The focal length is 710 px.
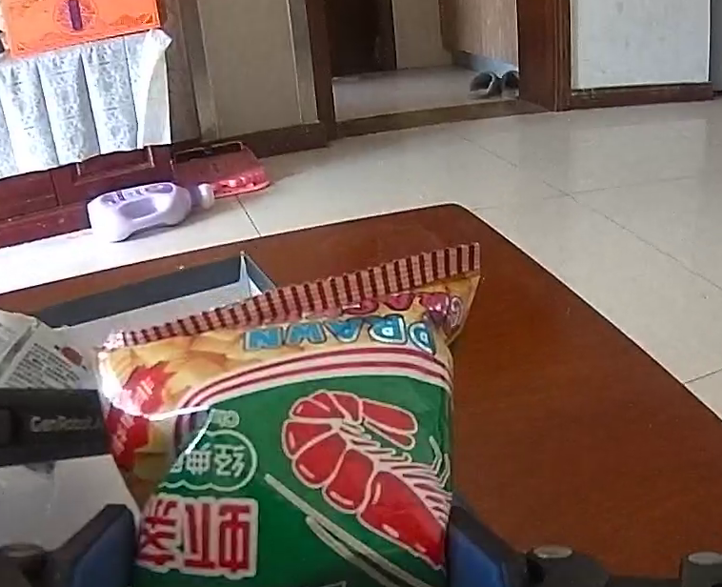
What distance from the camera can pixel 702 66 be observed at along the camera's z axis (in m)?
2.864

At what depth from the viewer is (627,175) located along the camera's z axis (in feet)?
6.500

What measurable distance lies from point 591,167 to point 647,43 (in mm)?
1091

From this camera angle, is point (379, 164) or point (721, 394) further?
point (379, 164)

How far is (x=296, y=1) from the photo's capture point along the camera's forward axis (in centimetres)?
217.6

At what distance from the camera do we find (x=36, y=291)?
1.546 ft

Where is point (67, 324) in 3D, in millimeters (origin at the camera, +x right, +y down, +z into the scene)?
(-160, 15, 364)

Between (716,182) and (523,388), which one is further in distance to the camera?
(716,182)

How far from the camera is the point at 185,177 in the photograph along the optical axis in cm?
198.3

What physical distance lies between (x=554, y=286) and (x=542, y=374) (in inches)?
3.66

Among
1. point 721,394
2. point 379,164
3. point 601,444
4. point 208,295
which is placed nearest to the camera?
point 601,444

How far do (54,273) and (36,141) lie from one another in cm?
38.6

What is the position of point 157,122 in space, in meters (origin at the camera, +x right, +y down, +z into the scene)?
(-0.529, -0.461, 1.784)

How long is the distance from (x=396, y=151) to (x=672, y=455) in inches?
81.28

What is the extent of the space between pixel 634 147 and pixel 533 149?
1.226ft

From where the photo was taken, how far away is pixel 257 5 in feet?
7.019

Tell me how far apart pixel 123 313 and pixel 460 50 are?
139.58 inches

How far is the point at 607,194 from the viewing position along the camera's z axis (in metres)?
1.845

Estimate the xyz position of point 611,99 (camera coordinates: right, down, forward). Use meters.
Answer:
(1.063, -0.820, 2.767)

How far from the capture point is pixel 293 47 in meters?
2.246

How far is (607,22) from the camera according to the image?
2.617 metres

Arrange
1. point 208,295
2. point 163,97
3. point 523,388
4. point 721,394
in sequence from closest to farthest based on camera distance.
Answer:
1. point 523,388
2. point 208,295
3. point 721,394
4. point 163,97

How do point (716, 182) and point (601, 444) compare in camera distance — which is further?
point (716, 182)
